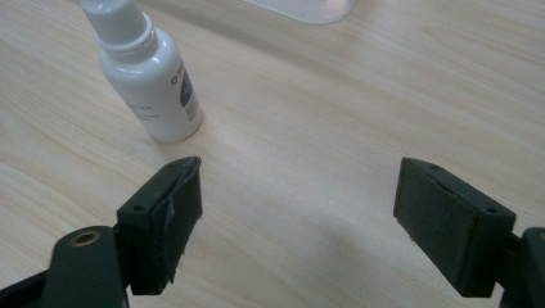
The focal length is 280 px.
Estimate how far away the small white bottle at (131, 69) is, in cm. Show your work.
True span ≈ 2.9 cm
Edge pixels: (107, 79), (178, 52)
Span in pixels = √((178 − 107)² + (79 − 52)²) = 76 px
Depth = focal length × true span ÷ span in pixels = 280 × 2.9 ÷ 76 = 10.7 cm
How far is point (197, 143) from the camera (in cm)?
15.1
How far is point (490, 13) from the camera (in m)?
0.194
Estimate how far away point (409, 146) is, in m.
0.152
